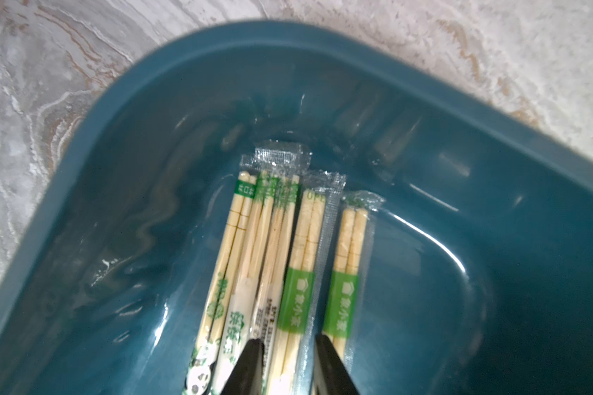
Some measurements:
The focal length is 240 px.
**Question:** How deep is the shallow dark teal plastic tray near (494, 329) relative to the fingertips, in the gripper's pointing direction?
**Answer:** Roughly 1.2 cm.

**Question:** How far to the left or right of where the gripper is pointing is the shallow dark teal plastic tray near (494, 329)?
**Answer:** 9.6 cm to the right.

